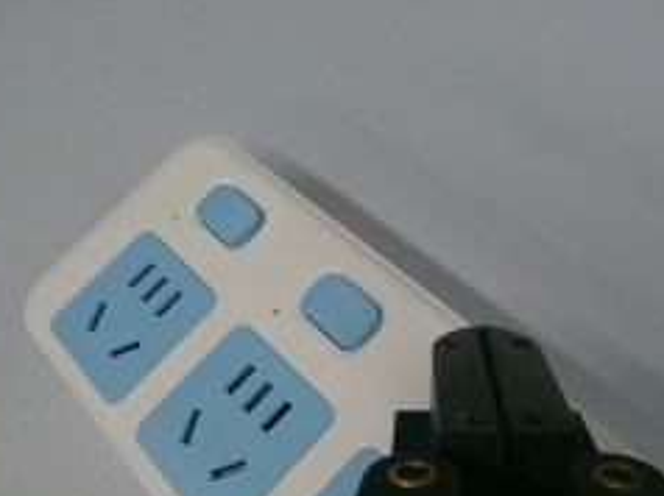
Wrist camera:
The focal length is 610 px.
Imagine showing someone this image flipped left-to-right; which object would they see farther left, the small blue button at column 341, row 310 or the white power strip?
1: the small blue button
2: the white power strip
1
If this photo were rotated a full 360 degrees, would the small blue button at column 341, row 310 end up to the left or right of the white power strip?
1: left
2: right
2
